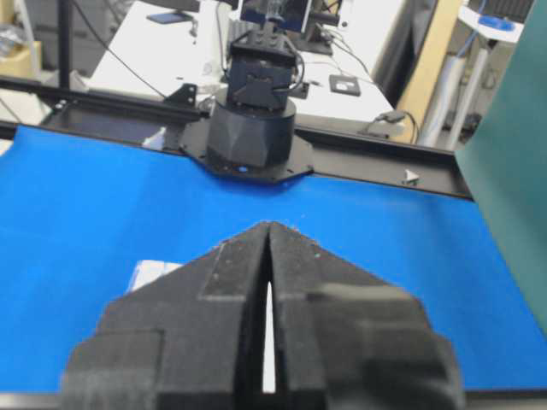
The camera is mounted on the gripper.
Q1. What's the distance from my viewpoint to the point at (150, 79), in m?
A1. The depth is 1.10m.

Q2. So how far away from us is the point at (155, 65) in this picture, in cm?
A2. Maybe 117cm.

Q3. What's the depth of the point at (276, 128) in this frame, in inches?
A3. Looks like 30in.

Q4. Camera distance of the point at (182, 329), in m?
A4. It's 0.08m away.

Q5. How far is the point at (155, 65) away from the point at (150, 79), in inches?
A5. roughly 4in

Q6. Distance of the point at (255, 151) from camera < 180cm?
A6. Yes.

